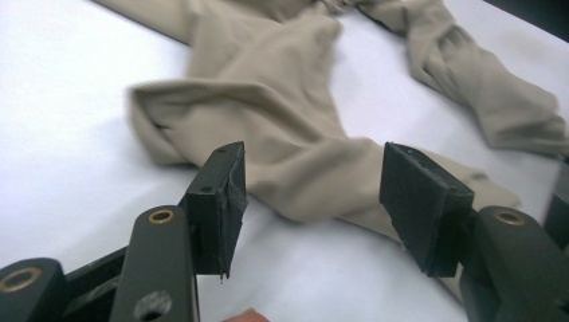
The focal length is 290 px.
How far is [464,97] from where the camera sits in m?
0.22

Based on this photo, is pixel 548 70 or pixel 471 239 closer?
pixel 471 239

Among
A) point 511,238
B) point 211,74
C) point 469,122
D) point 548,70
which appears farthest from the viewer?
point 548,70

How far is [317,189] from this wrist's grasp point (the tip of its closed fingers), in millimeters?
23

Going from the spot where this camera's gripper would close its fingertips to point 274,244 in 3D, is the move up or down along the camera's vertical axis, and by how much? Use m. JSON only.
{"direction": "down", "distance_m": 0.036}

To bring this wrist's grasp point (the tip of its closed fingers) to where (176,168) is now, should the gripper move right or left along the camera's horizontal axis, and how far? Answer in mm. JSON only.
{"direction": "left", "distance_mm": 60}

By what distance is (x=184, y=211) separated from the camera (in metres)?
0.07

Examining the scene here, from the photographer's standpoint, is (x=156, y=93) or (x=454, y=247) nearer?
(x=454, y=247)

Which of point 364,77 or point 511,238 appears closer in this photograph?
point 511,238

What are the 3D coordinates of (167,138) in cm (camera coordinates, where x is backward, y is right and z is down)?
(-13.9, -5.6, -1.1)

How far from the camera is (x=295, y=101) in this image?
177 millimetres

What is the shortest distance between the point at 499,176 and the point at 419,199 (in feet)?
0.51

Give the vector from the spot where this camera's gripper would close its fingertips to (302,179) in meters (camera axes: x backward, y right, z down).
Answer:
(-0.018, -0.002, 0.006)

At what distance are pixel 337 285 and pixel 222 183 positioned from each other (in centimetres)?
8.1

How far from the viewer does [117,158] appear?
5.53 inches

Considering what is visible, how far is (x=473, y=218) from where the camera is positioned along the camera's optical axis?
0.230 feet

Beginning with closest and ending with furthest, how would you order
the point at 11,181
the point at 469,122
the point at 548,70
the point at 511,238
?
the point at 511,238 < the point at 11,181 < the point at 469,122 < the point at 548,70

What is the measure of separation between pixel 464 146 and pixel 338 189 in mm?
126

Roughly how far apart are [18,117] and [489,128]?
289 mm

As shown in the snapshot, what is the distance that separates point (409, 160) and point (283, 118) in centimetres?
8.0

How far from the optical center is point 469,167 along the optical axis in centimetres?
18.9

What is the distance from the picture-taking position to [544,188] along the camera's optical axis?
195 mm

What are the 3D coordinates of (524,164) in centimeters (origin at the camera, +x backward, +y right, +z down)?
(-20.5, 17.0, 0.2)

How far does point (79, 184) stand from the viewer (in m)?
0.13

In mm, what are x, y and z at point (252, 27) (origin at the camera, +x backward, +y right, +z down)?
(-213, -23, -98)

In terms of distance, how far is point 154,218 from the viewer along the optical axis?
0.07 metres

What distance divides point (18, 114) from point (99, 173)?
0.06 metres
